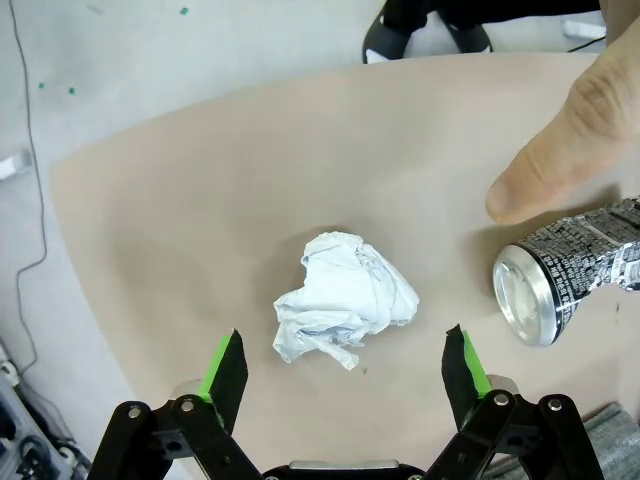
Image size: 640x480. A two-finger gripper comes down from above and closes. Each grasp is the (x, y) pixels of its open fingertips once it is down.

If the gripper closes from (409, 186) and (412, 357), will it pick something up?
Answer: No

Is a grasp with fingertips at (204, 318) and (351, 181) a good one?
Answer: No

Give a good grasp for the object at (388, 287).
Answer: [[290, 235], [375, 341]]

